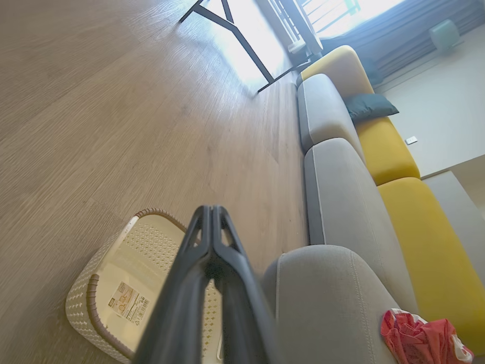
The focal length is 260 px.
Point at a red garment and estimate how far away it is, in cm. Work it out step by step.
Location: (429, 351)
Edge pixels: (384, 339), (472, 357)
Apparent span = sqrt((472 - 384)^2 + (357 - 339)^2) = 90 px
True span ≈ 17.6 cm
Distance from the camera = focal length * true span / apparent span = 260 * 17.6 / 90 = 50.8 cm
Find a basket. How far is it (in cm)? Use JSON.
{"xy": [110, 302], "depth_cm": 48.4}
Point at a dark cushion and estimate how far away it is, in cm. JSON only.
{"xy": [368, 106], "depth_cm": 237.2}
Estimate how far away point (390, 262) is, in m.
1.040
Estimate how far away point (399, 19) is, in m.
2.763
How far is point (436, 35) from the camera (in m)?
2.646
